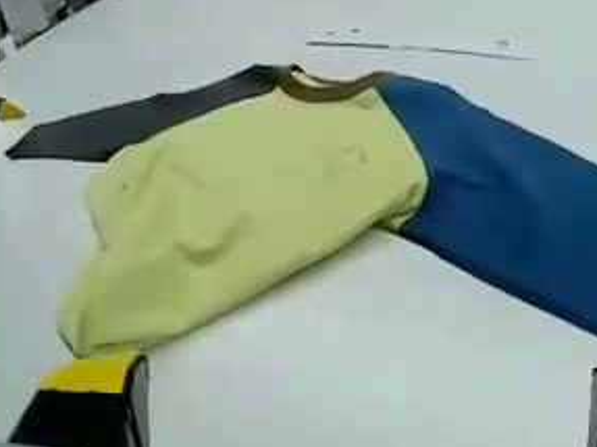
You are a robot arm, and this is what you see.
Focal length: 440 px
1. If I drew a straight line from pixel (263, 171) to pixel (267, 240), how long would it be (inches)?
3.3
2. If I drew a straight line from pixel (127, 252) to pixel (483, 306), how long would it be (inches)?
8.3
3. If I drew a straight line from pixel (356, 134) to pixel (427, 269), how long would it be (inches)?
5.9
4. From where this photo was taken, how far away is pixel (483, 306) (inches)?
8.5
